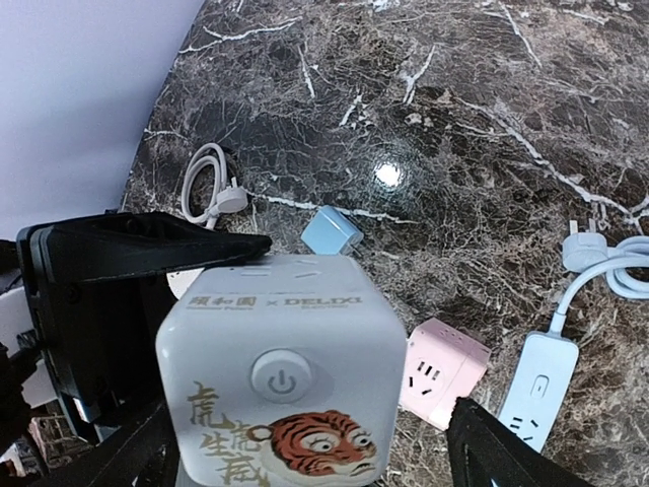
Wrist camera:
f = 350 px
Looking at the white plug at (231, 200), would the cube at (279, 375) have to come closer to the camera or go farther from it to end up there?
Farther

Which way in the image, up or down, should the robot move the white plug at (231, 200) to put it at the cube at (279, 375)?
Down

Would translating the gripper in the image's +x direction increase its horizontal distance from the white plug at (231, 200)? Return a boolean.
True

